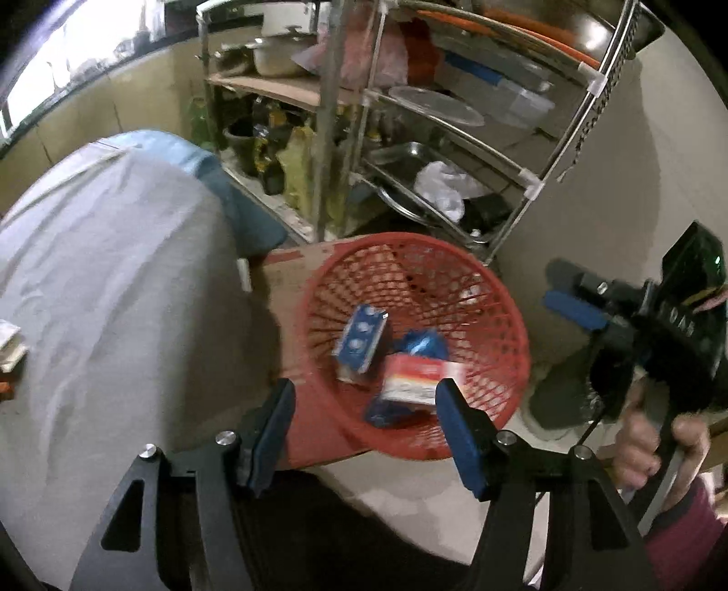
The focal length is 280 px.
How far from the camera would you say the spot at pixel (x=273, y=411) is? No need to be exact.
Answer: 10 centimeters
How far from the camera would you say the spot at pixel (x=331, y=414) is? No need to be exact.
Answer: 20 centimeters
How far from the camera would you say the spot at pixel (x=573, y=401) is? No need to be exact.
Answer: 59 centimeters
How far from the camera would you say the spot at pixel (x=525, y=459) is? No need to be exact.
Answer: 6 centimeters
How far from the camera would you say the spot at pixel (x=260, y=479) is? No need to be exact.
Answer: 7 centimeters
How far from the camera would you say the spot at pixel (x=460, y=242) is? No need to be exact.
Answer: 45 centimeters
